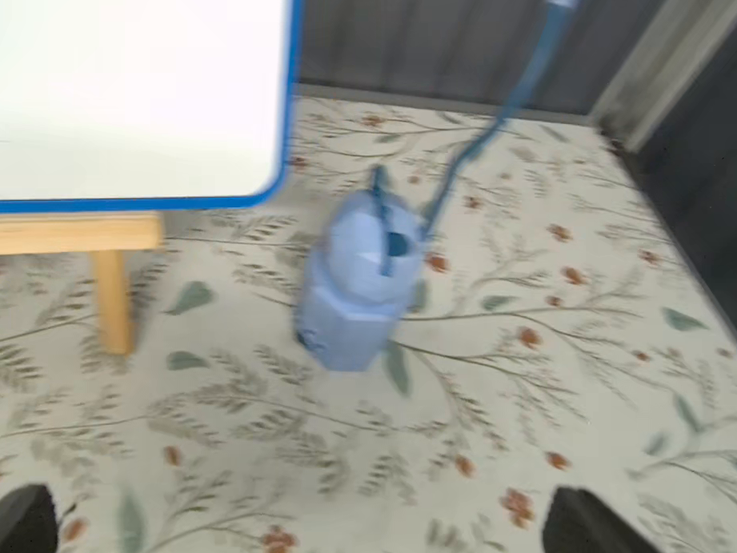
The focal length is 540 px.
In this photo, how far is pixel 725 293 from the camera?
1.683 feet

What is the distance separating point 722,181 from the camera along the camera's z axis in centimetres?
51.2

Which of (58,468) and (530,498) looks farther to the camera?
(530,498)

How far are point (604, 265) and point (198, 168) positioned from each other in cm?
34.9

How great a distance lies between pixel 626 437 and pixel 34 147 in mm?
358

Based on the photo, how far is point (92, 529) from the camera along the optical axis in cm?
24.5

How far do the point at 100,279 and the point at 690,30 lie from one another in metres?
0.548

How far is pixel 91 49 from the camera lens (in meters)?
0.191

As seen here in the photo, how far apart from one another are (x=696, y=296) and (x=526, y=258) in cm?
14.1

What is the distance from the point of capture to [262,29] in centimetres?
20.4

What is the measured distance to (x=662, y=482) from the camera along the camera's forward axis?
13.69 inches

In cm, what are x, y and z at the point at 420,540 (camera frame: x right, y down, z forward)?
(2.4, 12.0, 28.8)

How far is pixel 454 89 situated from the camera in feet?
1.758

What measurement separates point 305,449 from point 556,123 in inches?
16.74

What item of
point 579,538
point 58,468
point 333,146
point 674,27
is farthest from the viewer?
point 674,27

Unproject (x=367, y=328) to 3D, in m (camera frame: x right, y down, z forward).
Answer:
(-0.002, 0.024, 0.288)

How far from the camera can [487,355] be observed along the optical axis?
367 millimetres

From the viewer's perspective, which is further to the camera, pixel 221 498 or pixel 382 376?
pixel 382 376

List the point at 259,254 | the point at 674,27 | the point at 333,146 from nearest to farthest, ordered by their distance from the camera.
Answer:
the point at 259,254, the point at 333,146, the point at 674,27

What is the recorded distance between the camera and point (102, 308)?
0.887ft

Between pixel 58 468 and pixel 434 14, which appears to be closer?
pixel 58 468

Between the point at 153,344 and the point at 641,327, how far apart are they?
0.341m

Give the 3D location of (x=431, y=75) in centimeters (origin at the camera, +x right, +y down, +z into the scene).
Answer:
(6.0, -18.5, 51.8)
